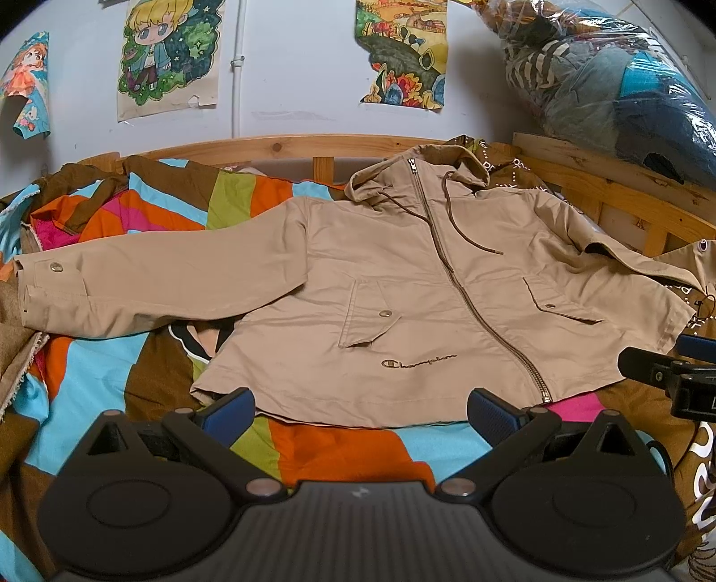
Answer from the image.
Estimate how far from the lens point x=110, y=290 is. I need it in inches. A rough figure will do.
11
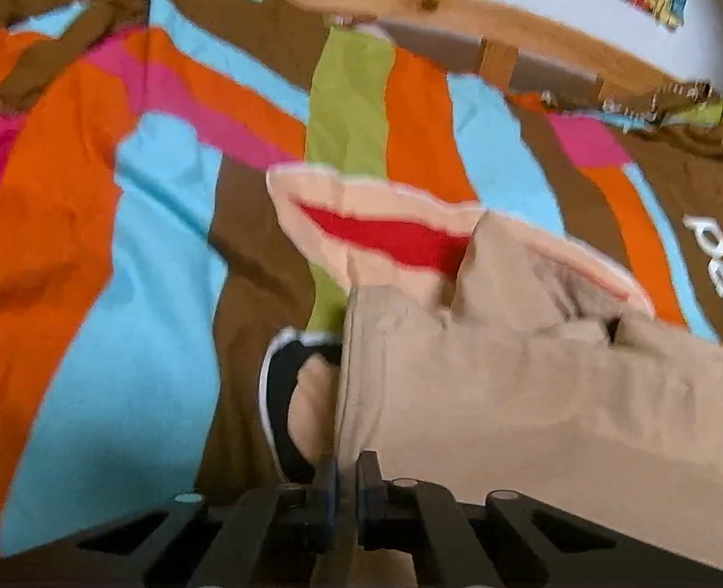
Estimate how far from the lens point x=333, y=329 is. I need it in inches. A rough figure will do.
10
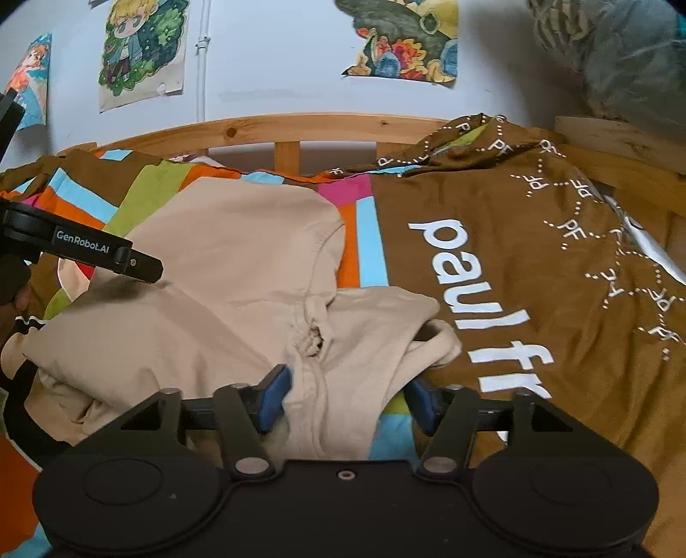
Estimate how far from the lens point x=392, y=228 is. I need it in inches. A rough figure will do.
15
